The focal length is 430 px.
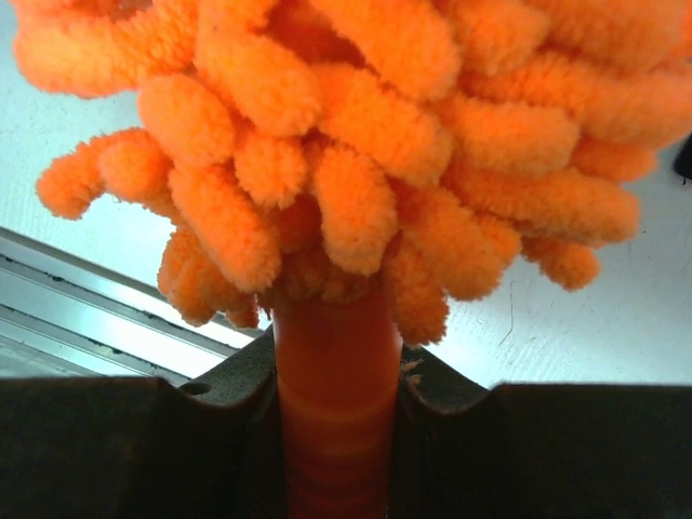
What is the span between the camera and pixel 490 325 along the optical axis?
231 millimetres

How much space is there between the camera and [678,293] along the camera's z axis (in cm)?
22.1

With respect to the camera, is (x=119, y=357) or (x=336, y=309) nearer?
(x=336, y=309)

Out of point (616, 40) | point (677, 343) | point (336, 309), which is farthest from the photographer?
point (677, 343)

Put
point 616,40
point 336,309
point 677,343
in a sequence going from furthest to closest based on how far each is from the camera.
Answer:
point 677,343
point 336,309
point 616,40

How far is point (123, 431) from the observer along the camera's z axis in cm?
3.5

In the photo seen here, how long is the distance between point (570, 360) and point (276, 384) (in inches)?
8.00

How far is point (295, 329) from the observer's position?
3.00 inches

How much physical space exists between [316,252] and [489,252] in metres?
0.03

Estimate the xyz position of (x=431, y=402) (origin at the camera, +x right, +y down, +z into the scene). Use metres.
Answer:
(0.015, 0.024, 0.073)

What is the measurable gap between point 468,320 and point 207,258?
0.19 meters

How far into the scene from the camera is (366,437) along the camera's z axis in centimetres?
8.4

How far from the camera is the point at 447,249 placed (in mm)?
60

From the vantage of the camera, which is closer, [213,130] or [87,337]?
[213,130]

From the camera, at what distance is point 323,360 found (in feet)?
0.25

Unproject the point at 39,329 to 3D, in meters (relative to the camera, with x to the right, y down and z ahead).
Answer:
(-0.178, 0.038, 0.247)

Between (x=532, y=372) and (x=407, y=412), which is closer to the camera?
(x=407, y=412)

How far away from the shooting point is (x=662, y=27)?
0.168 feet

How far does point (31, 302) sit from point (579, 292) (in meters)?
0.30

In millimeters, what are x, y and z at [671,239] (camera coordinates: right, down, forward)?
(165, -12, 214)

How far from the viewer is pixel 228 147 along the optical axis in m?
0.06

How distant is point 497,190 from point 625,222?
0.02 meters

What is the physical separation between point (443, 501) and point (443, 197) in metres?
0.04
